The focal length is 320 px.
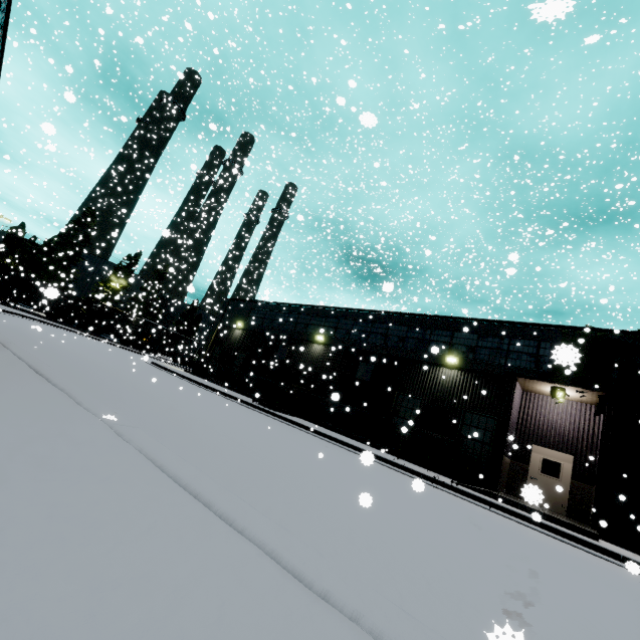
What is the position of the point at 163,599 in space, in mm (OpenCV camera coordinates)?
(-587, 1047, 1204)

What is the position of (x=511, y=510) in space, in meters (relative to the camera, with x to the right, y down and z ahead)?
(6.14, 6.12, 10.30)

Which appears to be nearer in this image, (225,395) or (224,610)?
(224,610)

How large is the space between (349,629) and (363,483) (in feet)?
19.4

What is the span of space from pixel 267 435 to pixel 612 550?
33.0ft

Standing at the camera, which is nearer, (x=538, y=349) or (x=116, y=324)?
(x=538, y=349)

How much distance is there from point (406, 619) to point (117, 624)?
1305mm

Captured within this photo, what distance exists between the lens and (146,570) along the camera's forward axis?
1.33 meters

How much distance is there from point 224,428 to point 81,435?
5.16 meters

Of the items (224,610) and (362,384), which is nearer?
(224,610)

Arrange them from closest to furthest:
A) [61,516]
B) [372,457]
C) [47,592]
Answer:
[47,592] → [61,516] → [372,457]

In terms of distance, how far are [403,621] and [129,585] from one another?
126cm

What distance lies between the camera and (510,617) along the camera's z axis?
2824 mm

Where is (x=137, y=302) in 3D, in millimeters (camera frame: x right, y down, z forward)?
(-36504, -3349, 64130)

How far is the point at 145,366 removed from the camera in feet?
70.1

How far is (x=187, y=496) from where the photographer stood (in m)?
2.20

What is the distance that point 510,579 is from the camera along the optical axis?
395 cm

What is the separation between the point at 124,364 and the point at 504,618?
18.0 metres

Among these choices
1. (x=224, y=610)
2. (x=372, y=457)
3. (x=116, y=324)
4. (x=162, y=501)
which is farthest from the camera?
(x=116, y=324)

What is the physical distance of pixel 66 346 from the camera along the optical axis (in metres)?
14.9

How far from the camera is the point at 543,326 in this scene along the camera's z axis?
586 inches

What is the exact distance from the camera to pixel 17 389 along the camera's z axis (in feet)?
11.0

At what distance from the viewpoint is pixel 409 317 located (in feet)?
63.0
